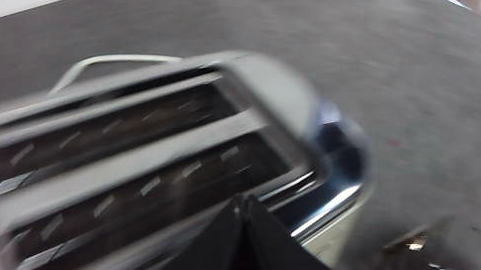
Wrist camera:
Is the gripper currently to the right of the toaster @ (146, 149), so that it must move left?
yes
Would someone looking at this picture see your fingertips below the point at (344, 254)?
no
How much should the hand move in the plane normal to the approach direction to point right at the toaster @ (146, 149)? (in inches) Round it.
left 2, down 1
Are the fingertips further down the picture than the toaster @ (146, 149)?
yes
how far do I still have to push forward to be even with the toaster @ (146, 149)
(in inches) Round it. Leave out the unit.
4
